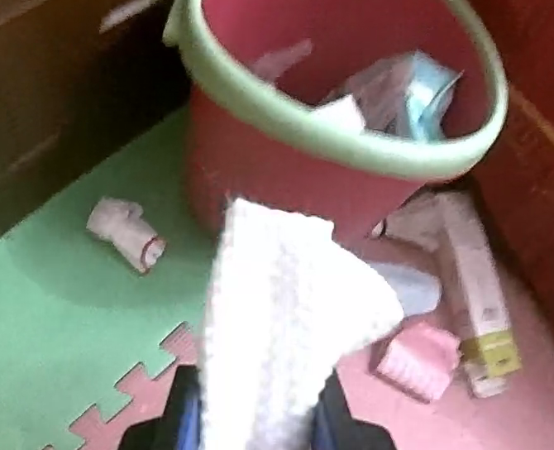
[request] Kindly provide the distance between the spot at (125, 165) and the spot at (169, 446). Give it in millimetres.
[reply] about 466mm
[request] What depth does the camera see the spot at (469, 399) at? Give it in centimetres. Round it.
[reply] about 50cm
